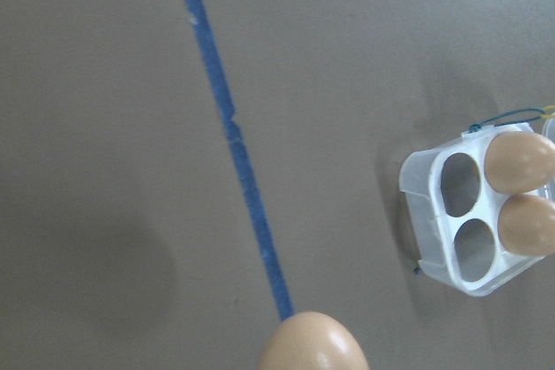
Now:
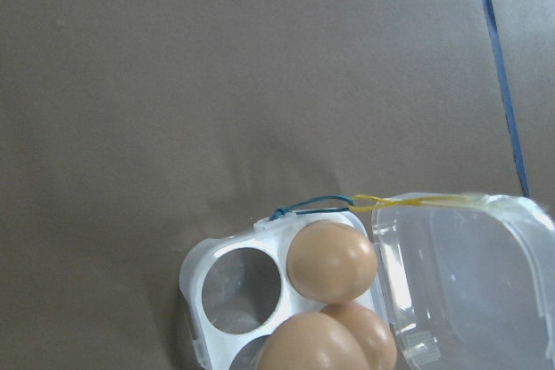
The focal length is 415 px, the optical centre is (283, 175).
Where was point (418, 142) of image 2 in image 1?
[550, 71]
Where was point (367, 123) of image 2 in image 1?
[514, 56]
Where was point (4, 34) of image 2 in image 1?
out of view
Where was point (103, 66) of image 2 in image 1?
[344, 19]
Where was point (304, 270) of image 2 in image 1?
[503, 168]
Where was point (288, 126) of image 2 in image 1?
[462, 61]
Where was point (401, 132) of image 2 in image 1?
[539, 63]
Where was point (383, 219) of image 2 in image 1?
[551, 129]
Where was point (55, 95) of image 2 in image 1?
[317, 44]
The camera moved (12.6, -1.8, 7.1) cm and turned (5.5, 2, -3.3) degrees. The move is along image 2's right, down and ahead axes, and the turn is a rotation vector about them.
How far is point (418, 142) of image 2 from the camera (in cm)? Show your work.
In image 1: (550, 71)
Lens distortion: small
With the camera's turn undone = (550, 71) rotated by (-5.5, -2, 3.3) degrees = (530, 129)
Shift in x = 530 - 418 = 112 px
Pixels from centre = 530 - 283 = 247 px
Depth = (focal length · move right - pixels from centre · move ahead) / shift = (415 · 12.6 - 247 · 7.1) / 112 = (5229 - 1753.7) / 112 = 3475.3 / 112 = 31.0 cm
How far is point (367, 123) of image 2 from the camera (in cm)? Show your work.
In image 1: (514, 56)
Lens distortion: small
With the camera's turn undone = (514, 56) rotated by (-5.5, -2, 3.3) degrees = (496, 112)
Shift in x = 496 - 367 = 129 px
Pixels from centre = 496 - 283 = 213 px
Depth = (focal length · move right - pixels from centre · move ahead) / shift = (415 · 12.6 - 213 · 7.1) / 129 = (5229 - 1512.3) / 129 = 3716.7 / 129 = 28.8 cm
